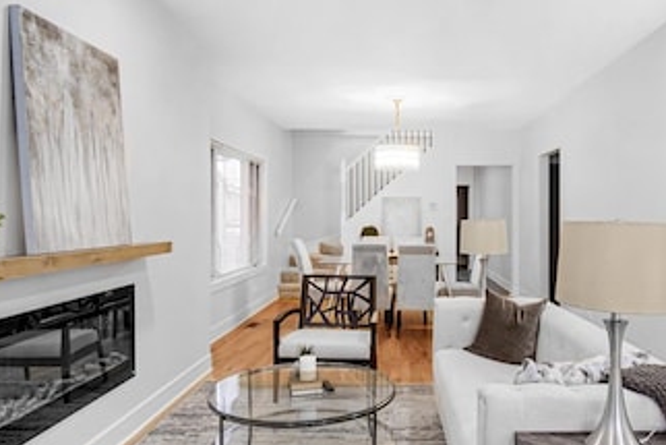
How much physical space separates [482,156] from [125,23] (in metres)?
6.32

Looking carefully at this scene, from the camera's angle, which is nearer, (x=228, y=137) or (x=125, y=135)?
(x=125, y=135)

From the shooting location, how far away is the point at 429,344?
5658 mm

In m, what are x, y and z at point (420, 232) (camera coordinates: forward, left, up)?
(8.71, -1.39, -0.17)

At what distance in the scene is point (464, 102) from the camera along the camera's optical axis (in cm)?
678

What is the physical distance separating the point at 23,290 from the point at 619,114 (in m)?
4.52

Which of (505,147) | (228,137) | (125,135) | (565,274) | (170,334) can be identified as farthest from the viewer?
(505,147)

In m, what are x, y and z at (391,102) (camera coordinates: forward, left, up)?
(6.91, -0.75, 1.43)

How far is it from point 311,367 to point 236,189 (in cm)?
462

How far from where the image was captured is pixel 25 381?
2.57 meters

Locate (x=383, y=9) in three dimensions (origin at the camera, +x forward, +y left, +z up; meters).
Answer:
(3.85, -0.36, 1.40)

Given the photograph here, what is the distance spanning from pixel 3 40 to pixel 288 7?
186 centimetres

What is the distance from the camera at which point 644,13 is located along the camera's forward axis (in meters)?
3.70

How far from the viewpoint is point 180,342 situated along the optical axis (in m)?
4.21

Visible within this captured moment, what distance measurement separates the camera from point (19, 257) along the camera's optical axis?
7.86 ft

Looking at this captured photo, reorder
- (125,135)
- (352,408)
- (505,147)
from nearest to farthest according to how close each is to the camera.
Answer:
(352,408) → (125,135) → (505,147)

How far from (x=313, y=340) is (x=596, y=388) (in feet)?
7.38

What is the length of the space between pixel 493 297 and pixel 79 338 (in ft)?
7.32

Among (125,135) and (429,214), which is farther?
(429,214)

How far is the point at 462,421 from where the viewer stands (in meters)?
2.35

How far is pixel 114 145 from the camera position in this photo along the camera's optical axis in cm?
318

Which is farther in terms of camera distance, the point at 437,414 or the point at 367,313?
the point at 367,313

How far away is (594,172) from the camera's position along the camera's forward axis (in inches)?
211
